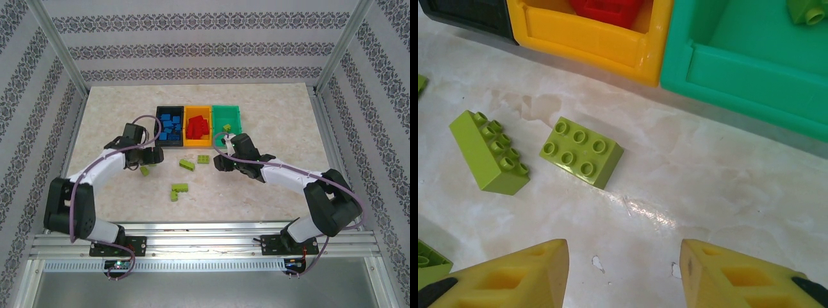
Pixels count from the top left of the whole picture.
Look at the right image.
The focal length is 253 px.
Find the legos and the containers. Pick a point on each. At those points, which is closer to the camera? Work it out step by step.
Legos: at (581, 153), depth ≈ 16.5 cm
Containers: at (751, 70), depth ≈ 12.3 cm
Depths: 12.3 < 16.5
Answer: containers
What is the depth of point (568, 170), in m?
0.163
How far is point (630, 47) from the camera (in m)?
0.149
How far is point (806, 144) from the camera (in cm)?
14.9
